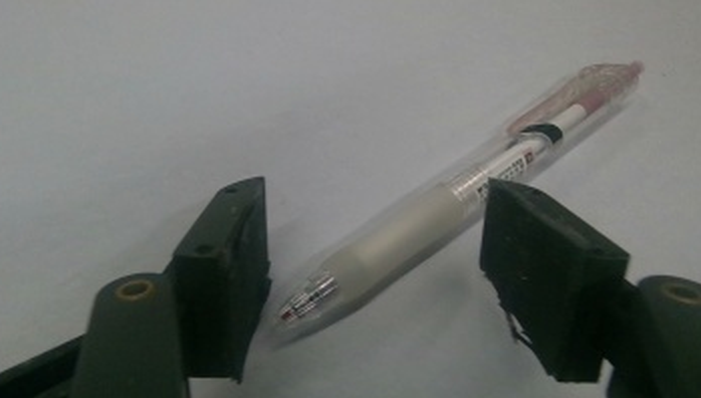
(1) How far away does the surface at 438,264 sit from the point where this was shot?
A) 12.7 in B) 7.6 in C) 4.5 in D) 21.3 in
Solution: C)
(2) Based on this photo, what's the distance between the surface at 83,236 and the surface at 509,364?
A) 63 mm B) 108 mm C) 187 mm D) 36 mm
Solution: B)
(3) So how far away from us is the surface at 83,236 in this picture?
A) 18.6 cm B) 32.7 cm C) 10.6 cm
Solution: C)
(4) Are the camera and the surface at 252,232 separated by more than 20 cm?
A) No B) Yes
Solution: A)
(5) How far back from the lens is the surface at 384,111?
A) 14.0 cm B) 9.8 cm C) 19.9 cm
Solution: A)
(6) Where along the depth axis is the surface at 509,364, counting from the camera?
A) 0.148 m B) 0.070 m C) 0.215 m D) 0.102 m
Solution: D)
